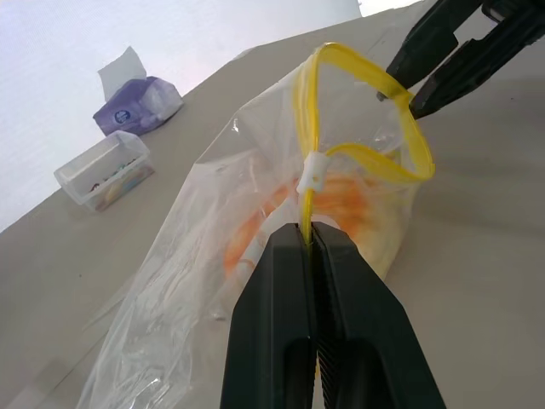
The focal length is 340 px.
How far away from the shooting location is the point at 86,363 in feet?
0.755

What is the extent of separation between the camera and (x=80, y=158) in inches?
19.01

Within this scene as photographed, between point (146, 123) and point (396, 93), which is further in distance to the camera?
point (146, 123)

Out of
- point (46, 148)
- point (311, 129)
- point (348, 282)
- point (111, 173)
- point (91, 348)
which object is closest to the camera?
point (348, 282)

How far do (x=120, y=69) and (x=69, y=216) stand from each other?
0.971 feet

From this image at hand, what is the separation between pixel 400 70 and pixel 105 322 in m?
0.264

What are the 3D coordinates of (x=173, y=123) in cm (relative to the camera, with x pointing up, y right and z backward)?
(14.2, -17.0, -58.1)

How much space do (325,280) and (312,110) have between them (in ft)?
0.177

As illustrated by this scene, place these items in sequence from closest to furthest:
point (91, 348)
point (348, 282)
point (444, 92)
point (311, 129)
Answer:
point (348, 282)
point (311, 129)
point (444, 92)
point (91, 348)

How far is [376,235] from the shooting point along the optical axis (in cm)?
17.2

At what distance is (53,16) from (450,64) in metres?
0.783

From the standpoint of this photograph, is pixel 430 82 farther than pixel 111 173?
No

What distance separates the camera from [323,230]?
86 mm

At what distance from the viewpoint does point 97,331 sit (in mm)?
251

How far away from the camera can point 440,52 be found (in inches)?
7.32

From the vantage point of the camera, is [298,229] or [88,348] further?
[88,348]

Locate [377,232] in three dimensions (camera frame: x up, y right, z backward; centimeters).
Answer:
(-1.3, 5.2, -17.2)

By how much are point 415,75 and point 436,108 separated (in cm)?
2.7

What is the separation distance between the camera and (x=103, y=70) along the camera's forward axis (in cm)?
62.0

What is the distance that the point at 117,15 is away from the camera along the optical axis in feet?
2.425

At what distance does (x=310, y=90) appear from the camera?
10.1 centimetres

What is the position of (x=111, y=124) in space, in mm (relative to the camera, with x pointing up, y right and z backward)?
(147, -289, -606)

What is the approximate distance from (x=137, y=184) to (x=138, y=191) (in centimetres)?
2.3
